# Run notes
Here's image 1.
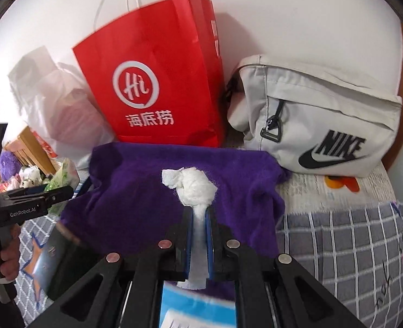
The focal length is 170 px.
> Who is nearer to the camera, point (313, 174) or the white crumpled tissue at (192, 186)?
the white crumpled tissue at (192, 186)
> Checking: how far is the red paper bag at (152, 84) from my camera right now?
22.0 centimeters
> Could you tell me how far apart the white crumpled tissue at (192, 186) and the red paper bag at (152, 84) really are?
17.7 centimeters
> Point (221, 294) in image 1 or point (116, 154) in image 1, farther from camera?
point (116, 154) in image 1
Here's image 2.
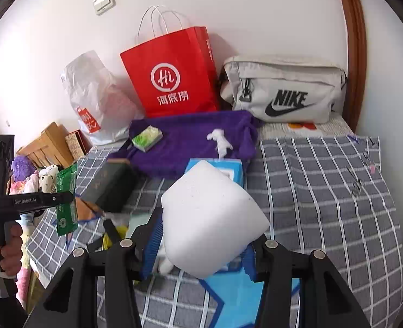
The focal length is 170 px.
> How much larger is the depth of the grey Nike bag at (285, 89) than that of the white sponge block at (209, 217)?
26.7 centimeters
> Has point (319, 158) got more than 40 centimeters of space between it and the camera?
nope
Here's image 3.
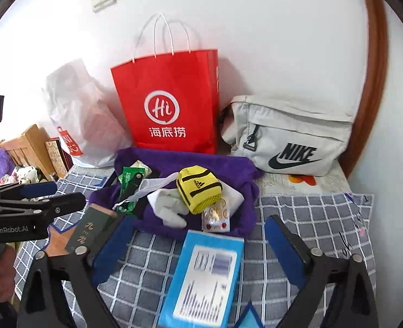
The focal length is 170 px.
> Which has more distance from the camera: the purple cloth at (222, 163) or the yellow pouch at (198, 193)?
the purple cloth
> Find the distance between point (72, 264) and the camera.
5.1 centimeters
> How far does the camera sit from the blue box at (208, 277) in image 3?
18.8 centimeters
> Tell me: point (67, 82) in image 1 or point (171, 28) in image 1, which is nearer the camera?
point (171, 28) in image 1
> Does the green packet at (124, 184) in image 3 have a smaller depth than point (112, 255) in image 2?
nope
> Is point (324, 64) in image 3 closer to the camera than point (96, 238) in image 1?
nope
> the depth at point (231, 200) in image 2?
7.6 centimeters
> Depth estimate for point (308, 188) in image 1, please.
23.2 centimeters
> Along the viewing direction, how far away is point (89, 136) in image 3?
34.9 centimeters
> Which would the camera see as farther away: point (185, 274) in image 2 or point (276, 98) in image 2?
point (276, 98) in image 2
